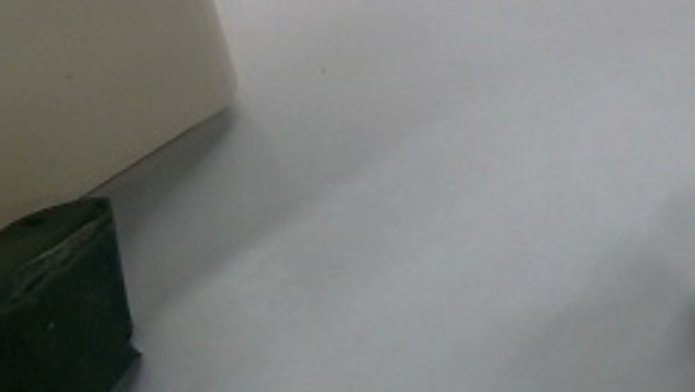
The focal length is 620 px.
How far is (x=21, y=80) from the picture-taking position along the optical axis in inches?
3.26

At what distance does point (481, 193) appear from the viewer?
4.13 inches

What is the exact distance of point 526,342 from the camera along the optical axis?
0.093 metres

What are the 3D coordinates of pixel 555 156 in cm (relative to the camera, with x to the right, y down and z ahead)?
(3.7, -0.7, 10.8)

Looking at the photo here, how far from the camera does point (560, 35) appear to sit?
0.121 metres

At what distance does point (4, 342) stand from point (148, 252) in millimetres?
39

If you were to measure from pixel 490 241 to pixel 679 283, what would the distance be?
0.104 ft

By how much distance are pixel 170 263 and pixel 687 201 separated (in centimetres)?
8.8

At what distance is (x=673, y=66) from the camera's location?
11.7 centimetres

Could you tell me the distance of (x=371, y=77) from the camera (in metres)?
0.116

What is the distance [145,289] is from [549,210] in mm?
68

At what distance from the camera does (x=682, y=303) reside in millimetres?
95

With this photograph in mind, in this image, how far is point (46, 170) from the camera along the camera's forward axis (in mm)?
93

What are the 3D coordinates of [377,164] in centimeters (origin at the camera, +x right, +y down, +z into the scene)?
(0.5, -0.5, 10.8)

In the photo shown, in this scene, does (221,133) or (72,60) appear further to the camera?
(221,133)

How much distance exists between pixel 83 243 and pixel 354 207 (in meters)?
0.044

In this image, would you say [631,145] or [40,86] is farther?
[631,145]

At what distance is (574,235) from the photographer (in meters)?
0.101

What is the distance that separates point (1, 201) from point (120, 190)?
20 mm

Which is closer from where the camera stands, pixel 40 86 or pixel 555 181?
pixel 40 86

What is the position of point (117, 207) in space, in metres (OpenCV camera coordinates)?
(-0.038, 0.002, 0.105)
